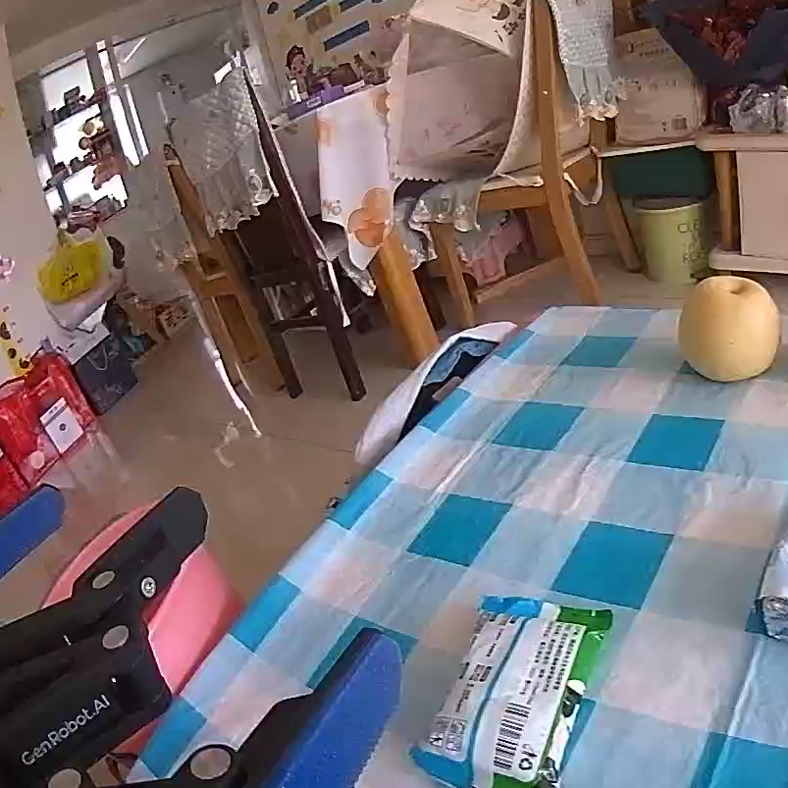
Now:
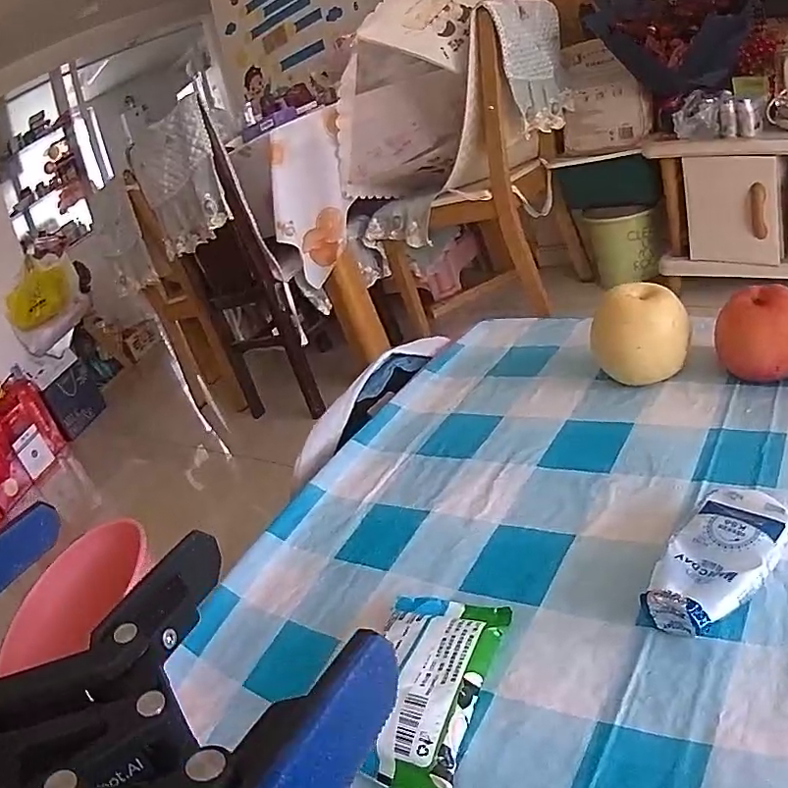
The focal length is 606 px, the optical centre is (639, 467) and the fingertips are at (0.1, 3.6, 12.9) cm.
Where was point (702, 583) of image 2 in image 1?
out of view
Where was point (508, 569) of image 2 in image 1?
[604, 569]
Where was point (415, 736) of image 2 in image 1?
[517, 749]
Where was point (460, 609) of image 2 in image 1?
[555, 611]
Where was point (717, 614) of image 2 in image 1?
out of view
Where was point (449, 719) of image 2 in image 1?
[554, 730]
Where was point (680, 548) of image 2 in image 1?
out of view
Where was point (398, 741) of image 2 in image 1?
[498, 754]
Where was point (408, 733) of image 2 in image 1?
[509, 745]
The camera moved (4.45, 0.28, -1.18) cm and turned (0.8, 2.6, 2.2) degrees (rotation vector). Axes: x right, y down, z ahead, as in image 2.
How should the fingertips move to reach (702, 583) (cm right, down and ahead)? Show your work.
In image 1: out of view, so can't triangulate
Estimated depth ≈ 29.3 cm
Right of the camera = (x - centre x) × depth / focal length = (702 - 639) × 29.3 / 606 = 3.0 cm
Down from the camera = (y - centre y) × depth / focal length = (583 - 467) × 29.3 / 606 = 5.6 cm
Offset = (right, down, depth) - fingertips = (3.0, 5.6, 29.3) - (0.1, 3.6, 12.9) = (2.9, 2.0, 16.4) cm
Would closing now pinch that exact spot? no
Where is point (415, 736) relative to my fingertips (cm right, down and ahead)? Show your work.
In image 1: (517, 749)
Lens distortion: too large to triangulate
Estimated depth ≈ 24.4 cm
Right of the camera ≈ -10.2 cm
Down from the camera ≈ 12.3 cm
Offset = (right, down, depth) - fingertips = (-10.2, 12.3, 24.4) - (0.1, 3.6, 12.9) = (-10.3, 8.7, 11.5) cm
Would closing now pinch that exact spot? no
